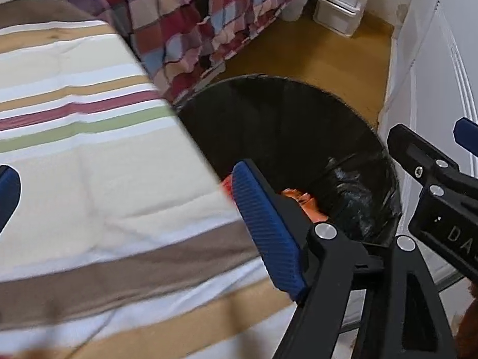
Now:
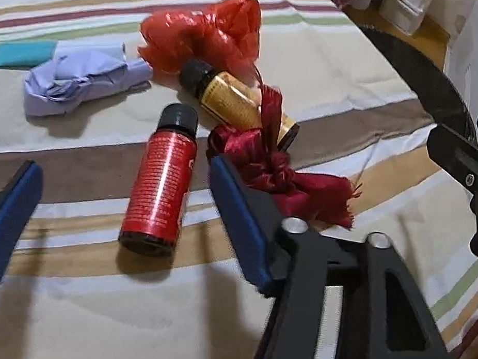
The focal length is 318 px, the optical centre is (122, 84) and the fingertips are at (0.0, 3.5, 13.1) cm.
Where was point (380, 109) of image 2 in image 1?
[149, 255]
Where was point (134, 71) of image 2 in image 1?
out of view
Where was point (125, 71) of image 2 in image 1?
out of view
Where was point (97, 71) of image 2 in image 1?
out of view
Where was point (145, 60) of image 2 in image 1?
out of view
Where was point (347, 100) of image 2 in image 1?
[92, 251]
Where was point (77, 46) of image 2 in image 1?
out of view
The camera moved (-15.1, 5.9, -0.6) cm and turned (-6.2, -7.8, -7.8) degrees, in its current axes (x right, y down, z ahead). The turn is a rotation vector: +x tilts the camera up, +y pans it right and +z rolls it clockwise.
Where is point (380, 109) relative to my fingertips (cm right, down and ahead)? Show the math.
Match in image 1: (149, 255)
Lens distortion: too large to triangulate
Depth by eye ~ 16.0 cm
Right of the camera ~ 17.3 cm
Down from the camera ~ 1.7 cm
From the fingertips = (right, down, depth) - fingertips = (17.3, 1.7, 16.0) - (0.0, 3.5, 13.1) = (17.3, -1.8, 2.9) cm
Between the fingers? no
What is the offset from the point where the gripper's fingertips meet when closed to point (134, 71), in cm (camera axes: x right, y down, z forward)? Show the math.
Match in image 1: out of view, so can't triangulate
Depth by eye ~ 17.7 cm
Right of the camera = (x - centre x) * depth / focal length = (134 - 122) * 17.7 / 318 = 0.7 cm
Down from the camera = (y - centre y) * depth / focal length = (71 - 84) * 17.7 / 318 = -0.7 cm
From the fingertips = (right, down, depth) - fingertips = (0.7, -0.7, 17.7) - (0.0, 3.5, 13.1) = (0.7, -4.2, 4.6) cm
Between the fingers? no
